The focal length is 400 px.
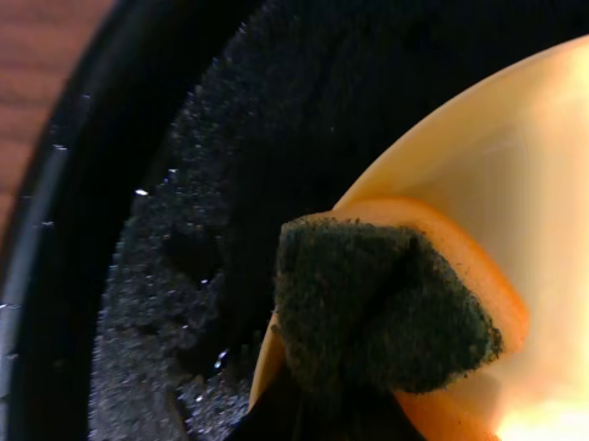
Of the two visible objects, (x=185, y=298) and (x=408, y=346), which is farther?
(x=185, y=298)

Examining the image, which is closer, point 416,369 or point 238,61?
point 416,369

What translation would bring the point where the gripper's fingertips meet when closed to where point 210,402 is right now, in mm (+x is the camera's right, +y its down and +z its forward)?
(-29, 15, 13)

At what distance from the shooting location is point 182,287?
10.7 cm

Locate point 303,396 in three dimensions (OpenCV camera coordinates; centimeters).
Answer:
(0.2, 3.0, 6.8)

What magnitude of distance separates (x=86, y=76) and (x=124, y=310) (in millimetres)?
62

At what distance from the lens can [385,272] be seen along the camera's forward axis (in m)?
0.070

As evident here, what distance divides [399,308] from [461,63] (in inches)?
2.39

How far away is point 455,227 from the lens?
0.092 metres

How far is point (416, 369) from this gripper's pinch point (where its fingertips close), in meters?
0.029

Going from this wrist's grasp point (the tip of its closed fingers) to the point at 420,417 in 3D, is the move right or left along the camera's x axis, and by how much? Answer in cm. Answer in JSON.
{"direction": "right", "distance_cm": 2.2}

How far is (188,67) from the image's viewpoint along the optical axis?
0.102 meters

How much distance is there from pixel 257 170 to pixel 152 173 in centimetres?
2.8

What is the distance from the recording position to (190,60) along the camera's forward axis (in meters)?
0.101

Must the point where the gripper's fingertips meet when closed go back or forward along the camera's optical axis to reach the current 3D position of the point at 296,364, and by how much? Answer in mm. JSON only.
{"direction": "back", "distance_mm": 26}

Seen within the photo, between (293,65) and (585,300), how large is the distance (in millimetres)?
90

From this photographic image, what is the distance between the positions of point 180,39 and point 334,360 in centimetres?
8.3

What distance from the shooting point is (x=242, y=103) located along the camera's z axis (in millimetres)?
101

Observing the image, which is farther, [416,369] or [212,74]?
[212,74]

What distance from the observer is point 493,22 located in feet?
0.296

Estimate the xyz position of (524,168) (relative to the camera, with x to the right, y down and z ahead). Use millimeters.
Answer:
(53, -12, 87)

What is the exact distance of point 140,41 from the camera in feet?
0.333

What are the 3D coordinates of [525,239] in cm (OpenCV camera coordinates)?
(5.4, 0.4, 8.9)

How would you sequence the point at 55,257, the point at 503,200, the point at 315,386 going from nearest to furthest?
the point at 315,386, the point at 503,200, the point at 55,257

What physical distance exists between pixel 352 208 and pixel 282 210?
0.021 m

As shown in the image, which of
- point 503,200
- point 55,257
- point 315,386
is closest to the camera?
point 315,386

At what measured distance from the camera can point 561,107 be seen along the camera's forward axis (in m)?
0.083
